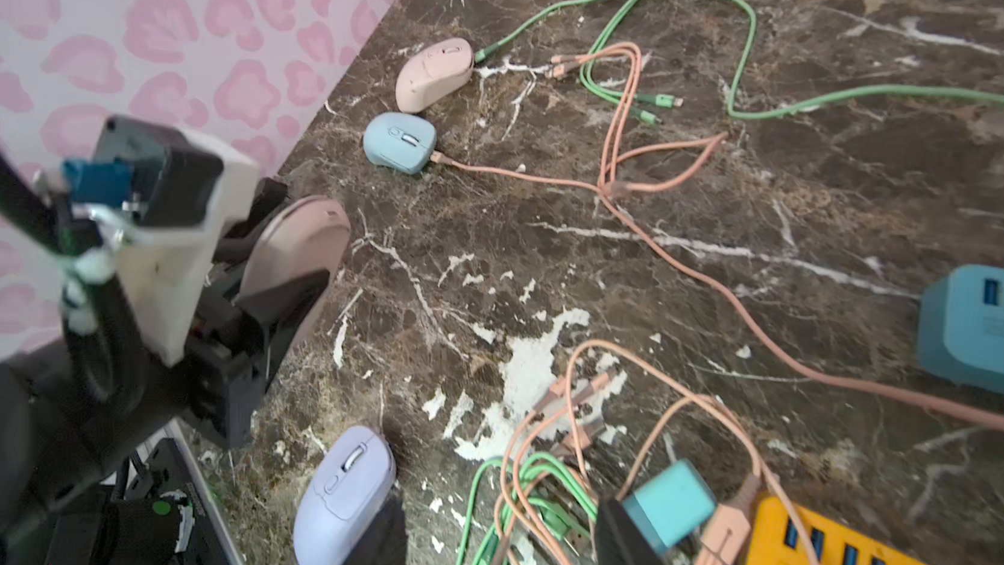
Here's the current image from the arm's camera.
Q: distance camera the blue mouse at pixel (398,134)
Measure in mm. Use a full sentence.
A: From where the picture was taken, the blue mouse at pixel (398,134) is about 439 millimetres away.
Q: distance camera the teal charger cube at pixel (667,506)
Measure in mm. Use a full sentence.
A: From where the picture was taken, the teal charger cube at pixel (667,506) is about 212 millimetres away.
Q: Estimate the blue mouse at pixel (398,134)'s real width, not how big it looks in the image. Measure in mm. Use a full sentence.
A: To fit around the blue mouse at pixel (398,134), the fingers should spread 58 millimetres.
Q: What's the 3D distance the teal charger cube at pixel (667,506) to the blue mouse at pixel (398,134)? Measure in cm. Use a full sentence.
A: A straight line from the teal charger cube at pixel (667,506) to the blue mouse at pixel (398,134) would be 38.3 centimetres long.
